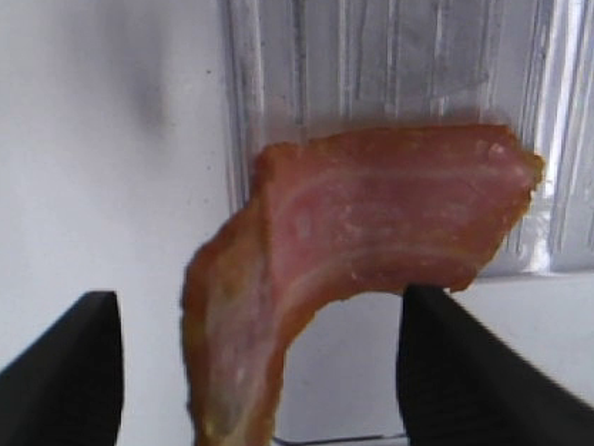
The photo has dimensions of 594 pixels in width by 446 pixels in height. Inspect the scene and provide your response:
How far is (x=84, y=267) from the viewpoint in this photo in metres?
0.182

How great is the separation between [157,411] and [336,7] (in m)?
0.127

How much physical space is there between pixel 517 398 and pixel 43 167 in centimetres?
12.2

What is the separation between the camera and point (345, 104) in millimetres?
166

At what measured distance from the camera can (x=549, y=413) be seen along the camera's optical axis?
83 millimetres

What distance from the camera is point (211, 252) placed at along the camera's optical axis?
0.321ft

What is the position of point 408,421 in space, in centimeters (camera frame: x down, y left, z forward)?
(3.2, -1.8, 12.0)

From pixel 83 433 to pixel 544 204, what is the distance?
13.2 centimetres

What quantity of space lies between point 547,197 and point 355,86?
0.060 m

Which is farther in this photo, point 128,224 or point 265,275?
point 128,224

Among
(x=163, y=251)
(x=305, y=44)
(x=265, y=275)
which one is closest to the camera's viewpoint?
(x=265, y=275)

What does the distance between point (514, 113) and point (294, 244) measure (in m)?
0.063

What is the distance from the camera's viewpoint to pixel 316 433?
0.222 m

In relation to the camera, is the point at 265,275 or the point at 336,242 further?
the point at 336,242

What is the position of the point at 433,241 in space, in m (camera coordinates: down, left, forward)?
(0.004, -0.035, 0.182)

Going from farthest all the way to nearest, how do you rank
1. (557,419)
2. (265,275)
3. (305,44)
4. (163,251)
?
(163,251), (305,44), (265,275), (557,419)

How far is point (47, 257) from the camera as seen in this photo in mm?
179

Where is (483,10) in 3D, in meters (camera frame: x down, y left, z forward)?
(-0.048, -0.042, 0.158)

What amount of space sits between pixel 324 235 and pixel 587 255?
76 millimetres

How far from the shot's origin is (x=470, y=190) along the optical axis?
0.175 m

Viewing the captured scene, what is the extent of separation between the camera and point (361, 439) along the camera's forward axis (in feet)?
0.738

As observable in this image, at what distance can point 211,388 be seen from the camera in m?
0.099

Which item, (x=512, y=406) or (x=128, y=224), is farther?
(x=128, y=224)
